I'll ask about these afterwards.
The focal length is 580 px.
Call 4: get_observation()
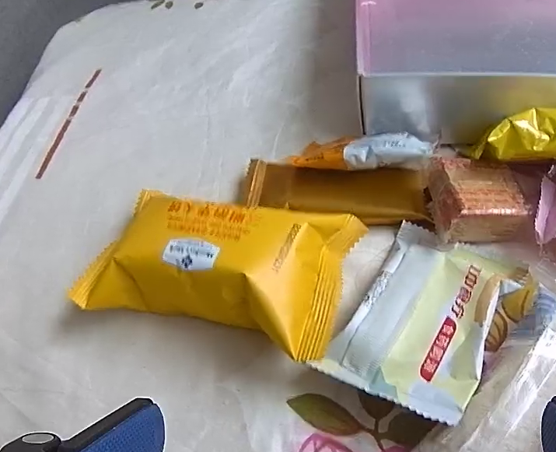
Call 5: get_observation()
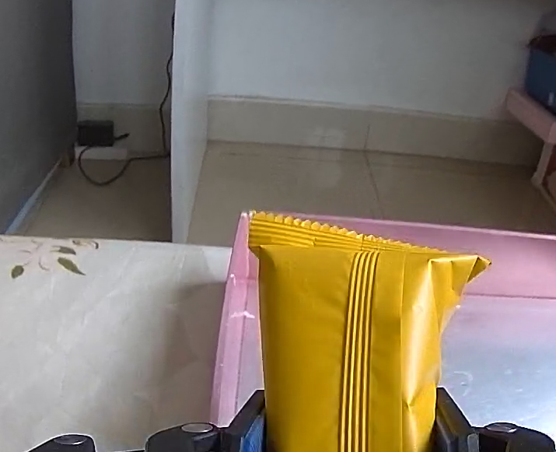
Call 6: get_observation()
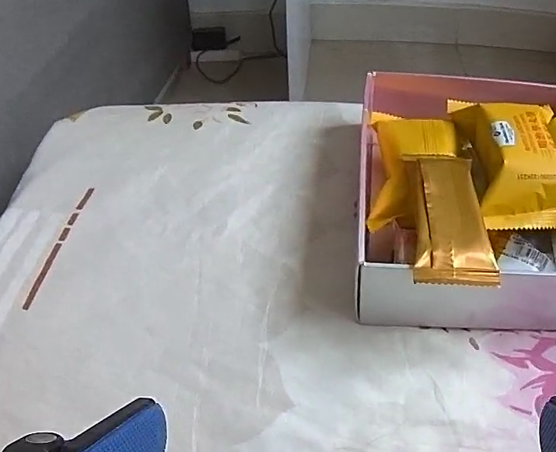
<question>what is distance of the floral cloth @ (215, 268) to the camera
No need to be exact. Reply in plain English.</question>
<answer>Approximately 0.34 m.</answer>
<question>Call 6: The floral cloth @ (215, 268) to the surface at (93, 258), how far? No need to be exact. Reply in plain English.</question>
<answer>Estimated: 0.08 m.</answer>
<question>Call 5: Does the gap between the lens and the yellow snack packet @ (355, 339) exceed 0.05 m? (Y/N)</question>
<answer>Y</answer>
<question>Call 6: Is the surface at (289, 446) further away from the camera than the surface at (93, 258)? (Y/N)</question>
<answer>N</answer>
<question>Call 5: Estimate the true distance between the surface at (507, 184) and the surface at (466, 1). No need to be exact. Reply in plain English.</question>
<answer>Looks like 0.39 m.</answer>
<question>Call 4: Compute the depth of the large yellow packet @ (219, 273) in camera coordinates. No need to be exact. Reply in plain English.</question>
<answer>Looks like 0.22 m.</answer>
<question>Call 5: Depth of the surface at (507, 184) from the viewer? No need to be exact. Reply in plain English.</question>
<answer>1.14 m.</answer>
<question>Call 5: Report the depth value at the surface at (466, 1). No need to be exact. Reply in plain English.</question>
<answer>Around 1.02 m.</answer>
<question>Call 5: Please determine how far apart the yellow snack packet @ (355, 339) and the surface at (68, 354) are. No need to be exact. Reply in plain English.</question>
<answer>My estimate is 0.20 m.</answer>
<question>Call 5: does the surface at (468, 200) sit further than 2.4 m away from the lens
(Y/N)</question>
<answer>N</answer>
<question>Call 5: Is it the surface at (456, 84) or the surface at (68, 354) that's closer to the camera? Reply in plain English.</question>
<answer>It's the surface at (68, 354).</answer>
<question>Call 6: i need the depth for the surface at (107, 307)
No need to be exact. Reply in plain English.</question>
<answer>The depth is 0.32 m.</answer>
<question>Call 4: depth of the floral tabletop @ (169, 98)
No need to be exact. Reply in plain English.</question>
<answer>I'd say 0.36 m.</answer>
